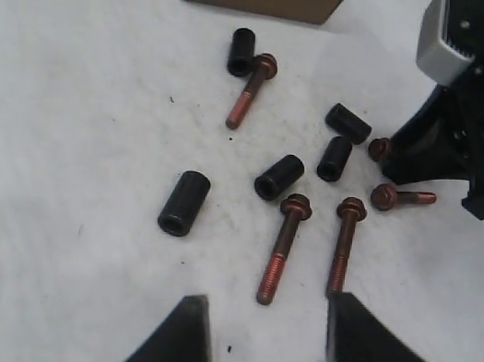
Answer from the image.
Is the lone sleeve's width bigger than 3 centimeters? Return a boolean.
False

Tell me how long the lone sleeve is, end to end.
3.7 centimeters.

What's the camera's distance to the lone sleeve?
23.4 centimeters.

